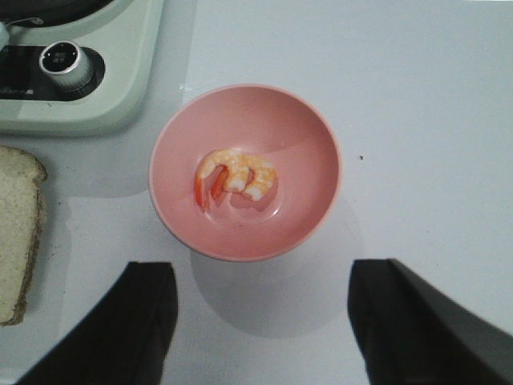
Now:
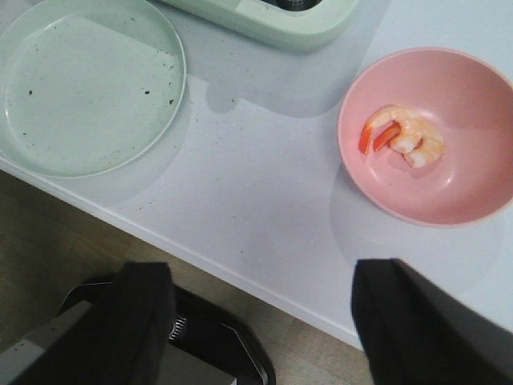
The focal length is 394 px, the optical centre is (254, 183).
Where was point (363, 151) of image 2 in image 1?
[201, 206]
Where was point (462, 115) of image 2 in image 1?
[278, 137]
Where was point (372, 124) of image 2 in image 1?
[201, 176]
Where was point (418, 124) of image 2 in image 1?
[241, 160]
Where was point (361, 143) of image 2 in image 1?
[197, 198]
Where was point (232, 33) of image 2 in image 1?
[41, 137]
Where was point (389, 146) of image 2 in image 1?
[224, 190]
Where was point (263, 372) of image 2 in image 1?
out of view
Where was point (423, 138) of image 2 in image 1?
[253, 170]
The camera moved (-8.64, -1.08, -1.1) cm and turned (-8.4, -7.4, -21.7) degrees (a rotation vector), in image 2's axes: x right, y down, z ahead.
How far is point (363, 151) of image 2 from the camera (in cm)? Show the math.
Same point in image 1: (201, 206)
Lens distortion: small
Corrected for the turn = (201, 206) rotated by (8.4, 7.4, 21.7) degrees = (257, 138)
Parallax in x = 257 - 363 = -106 px
Pixels from centre = 257 - 254 = 3 px
Depth = (focal length × move right - pixels from centre × move ahead) / parallax = (394 × (-8.64) - 3 × (-1.1)) / (-106) = (-3404.16 - (-3.3)) / (-106) = -3400.86 / (-106) = 32.1 cm
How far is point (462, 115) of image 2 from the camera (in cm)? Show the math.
Same point in image 1: (278, 137)
Lens distortion: small
Corrected for the turn = (278, 137) rotated by (8.4, 7.4, 21.7) degrees = (357, 100)
Parallax in x = 357 - 462 = -105 px
Pixels from centre = 357 - 254 = 103 px
Depth = (focal length × move right - pixels from centre × move ahead) / parallax = (394 × (-8.64) - 103 × (-1.1)) / (-105) = (-3404.16 - (-113.3)) / (-105) = -3290.86 / (-105) = 31.3 cm
